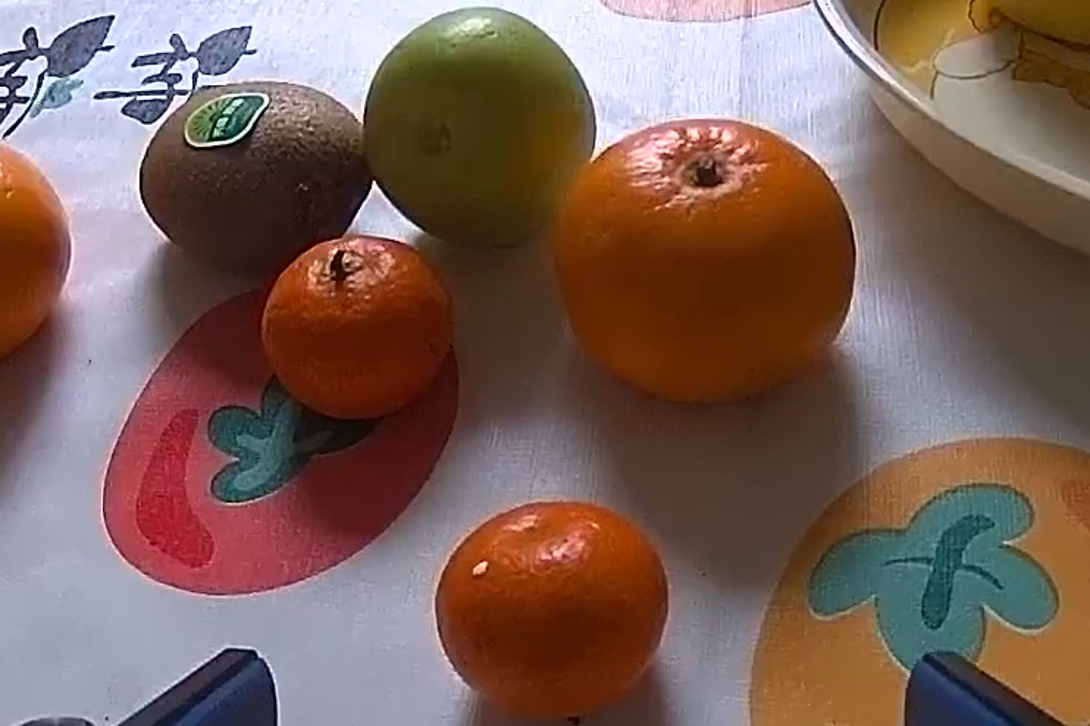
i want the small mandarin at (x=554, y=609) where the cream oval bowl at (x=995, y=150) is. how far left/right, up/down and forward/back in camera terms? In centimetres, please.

8.8 cm right, then 8.3 cm up, then 4.2 cm forward.

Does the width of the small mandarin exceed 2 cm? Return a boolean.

True

